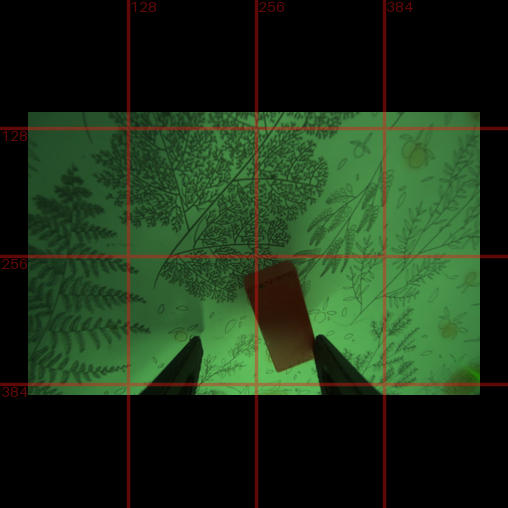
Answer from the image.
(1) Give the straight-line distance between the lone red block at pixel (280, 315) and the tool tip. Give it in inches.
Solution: 0.9 in
